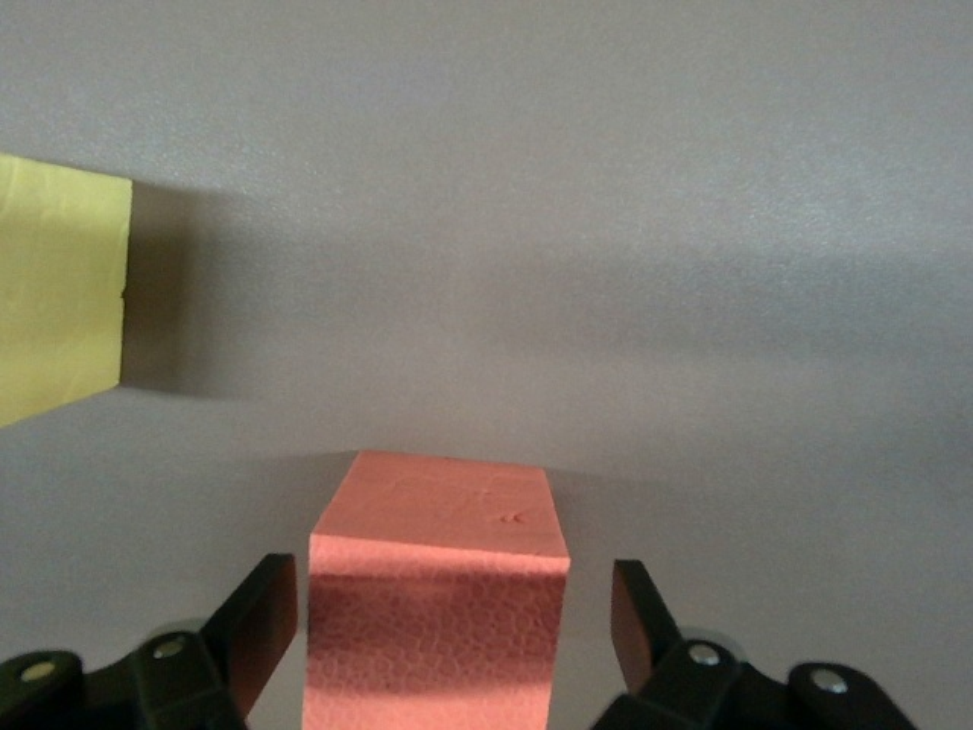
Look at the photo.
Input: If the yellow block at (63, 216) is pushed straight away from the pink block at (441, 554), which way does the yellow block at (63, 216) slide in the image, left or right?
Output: Left.
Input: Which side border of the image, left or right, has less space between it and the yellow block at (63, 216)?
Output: Left.
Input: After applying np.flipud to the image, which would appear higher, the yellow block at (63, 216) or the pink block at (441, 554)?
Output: The pink block.
